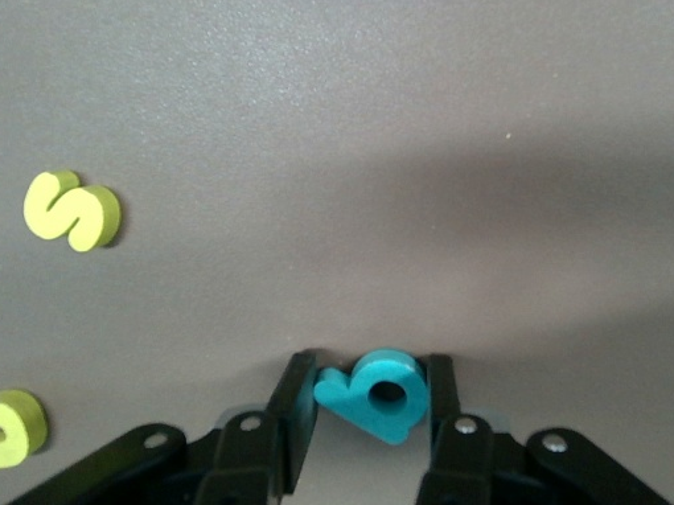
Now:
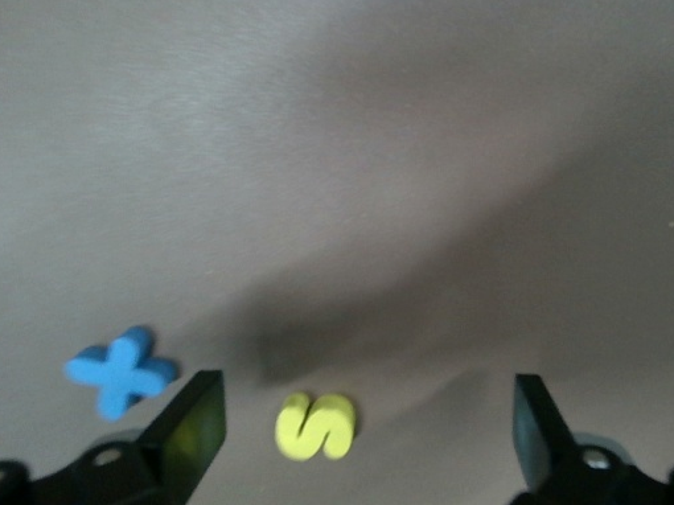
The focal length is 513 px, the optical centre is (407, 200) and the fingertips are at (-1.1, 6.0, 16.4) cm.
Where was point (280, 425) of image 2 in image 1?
[32, 188]
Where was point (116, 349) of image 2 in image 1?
out of view
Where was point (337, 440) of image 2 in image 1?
[83, 228]
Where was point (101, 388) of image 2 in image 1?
out of view
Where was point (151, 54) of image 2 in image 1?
out of view
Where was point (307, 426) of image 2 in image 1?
[59, 202]
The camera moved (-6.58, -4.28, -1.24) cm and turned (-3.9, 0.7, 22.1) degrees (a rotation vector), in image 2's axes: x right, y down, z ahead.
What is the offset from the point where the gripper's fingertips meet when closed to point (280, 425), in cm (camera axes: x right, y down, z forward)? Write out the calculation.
In image 1: (32, 188)
Lens distortion: small
Without the rotation = (32, 188) rotated by (3.9, -0.7, -22.1) degrees = (41, 298)
Parallax in x = 41 - 280 = -239 px
Pixels from centre = 41 - 407 = -366 px
Depth = (focal length * move right - pixels from centre * move ahead) / parallax = (513 * (-6.58) - (-366) * (-1.24)) / (-239) = (-3375.54 - 453.84) / (-239) = -3829.38 / (-239) = 16.0 cm
Right of the camera = (x - centre x) * depth / focal length = (280 - 407) * 16.0 / 513 = -4.0 cm
Down from the camera = (y - centre y) * depth / focal length = (425 - 200) * 16.0 / 513 = 7.0 cm
Offset = (right, down, depth) - fingertips = (-4.0, 7.0, 16.0) - (-1.1, 6.0, 16.4) = (-2.9, 1.0, -0.4) cm
Between the fingers? maybe
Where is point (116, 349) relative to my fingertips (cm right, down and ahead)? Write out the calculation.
In image 1: out of view, so can't triangulate
Depth ≈ 15.7 cm
Right of the camera = (x - centre x) * depth / focal length = (116 - 407) * 15.7 / 513 = -8.9 cm
Down from the camera = (y - centre y) * depth / focal length = (349 - 200) * 15.7 / 513 = 4.6 cm
Offset = (right, down, depth) - fingertips = (-8.9, 4.6, 15.7) - (-1.1, 6.0, 16.4) = (-7.8, -1.4, -0.7) cm
Between the fingers? no
